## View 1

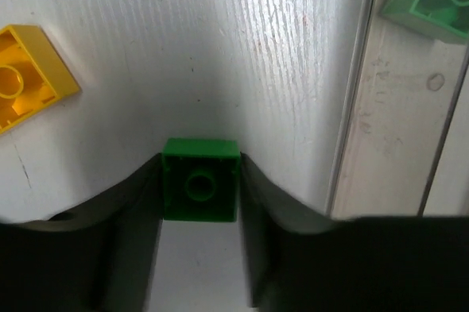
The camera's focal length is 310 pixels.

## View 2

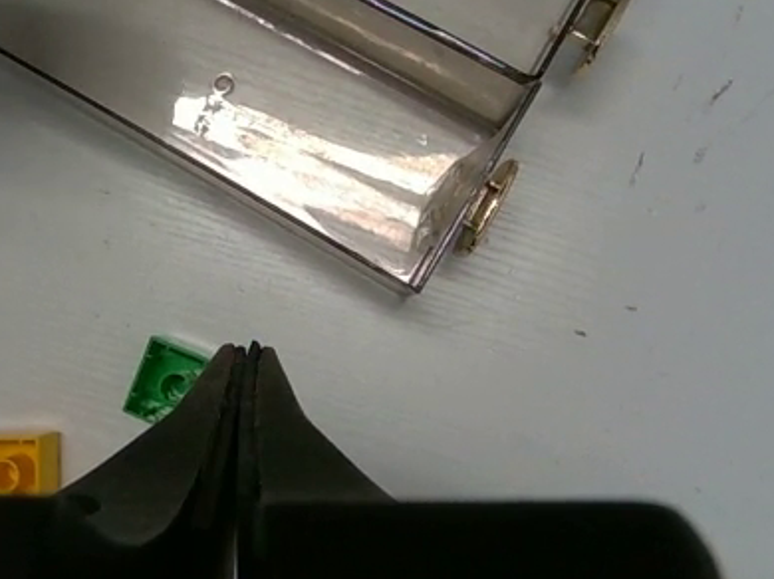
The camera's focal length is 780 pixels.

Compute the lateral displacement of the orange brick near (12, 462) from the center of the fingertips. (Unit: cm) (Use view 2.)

left 10cm

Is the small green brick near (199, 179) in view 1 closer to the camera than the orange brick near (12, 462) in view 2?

yep

